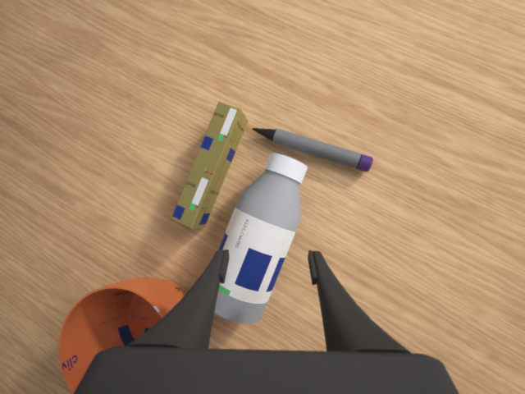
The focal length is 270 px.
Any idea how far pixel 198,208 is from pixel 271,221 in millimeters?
approximately 62 millimetres
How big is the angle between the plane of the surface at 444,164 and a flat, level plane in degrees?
approximately 0 deg
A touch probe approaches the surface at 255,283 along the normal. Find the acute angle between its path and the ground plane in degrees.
approximately 59 deg
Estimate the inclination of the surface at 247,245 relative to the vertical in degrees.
approximately 85 deg
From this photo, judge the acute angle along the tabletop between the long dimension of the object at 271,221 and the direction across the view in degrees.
approximately 68 deg
